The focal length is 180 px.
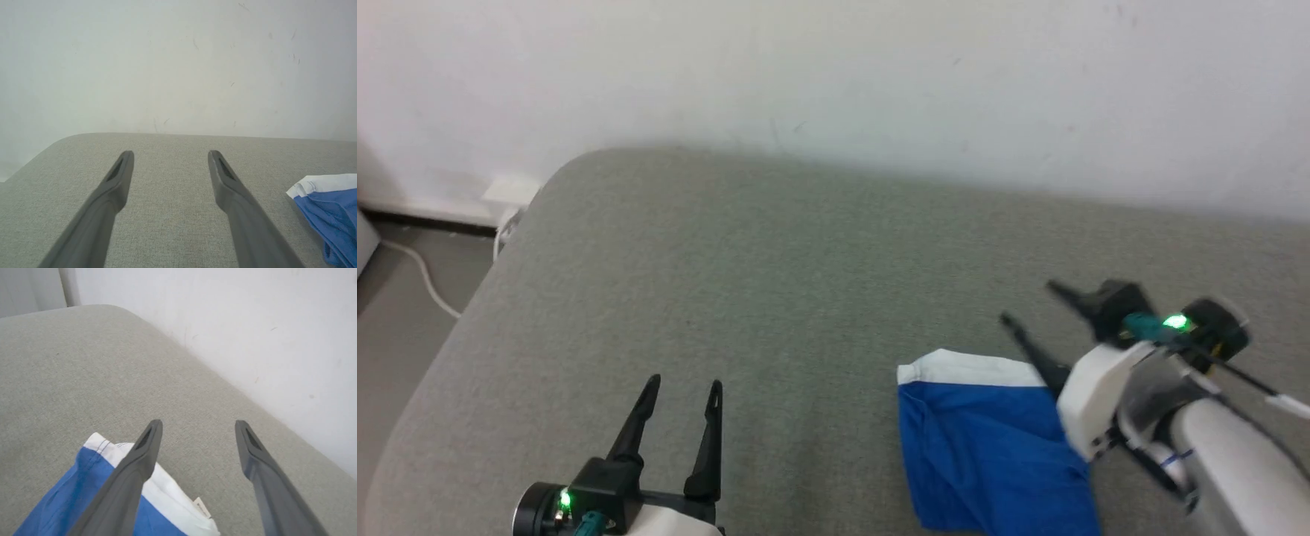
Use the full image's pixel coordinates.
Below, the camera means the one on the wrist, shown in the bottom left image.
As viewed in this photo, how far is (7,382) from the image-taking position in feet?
0.96

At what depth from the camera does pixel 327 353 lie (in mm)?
338

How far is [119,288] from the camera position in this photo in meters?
0.71

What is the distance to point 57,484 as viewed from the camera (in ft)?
0.61

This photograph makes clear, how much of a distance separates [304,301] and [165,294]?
15.21 inches

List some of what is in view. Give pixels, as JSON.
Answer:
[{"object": "small tag", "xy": [203, 507]}]

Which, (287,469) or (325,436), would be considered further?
(325,436)

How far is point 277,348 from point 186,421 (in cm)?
29.3

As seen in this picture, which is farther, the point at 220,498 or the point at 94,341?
the point at 94,341

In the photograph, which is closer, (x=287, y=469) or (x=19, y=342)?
(x=287, y=469)

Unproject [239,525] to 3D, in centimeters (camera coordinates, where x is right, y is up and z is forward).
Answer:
(6.5, -13.3, 18.2)

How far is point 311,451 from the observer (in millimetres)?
271

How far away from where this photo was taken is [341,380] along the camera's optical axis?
1.112ft

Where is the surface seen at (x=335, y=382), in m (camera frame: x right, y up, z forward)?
(0.328, 0.041, 0.348)

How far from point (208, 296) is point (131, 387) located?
0.33 meters

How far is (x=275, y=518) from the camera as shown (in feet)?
0.18

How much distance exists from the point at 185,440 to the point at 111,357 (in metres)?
0.22

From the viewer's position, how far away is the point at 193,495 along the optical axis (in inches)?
7.84
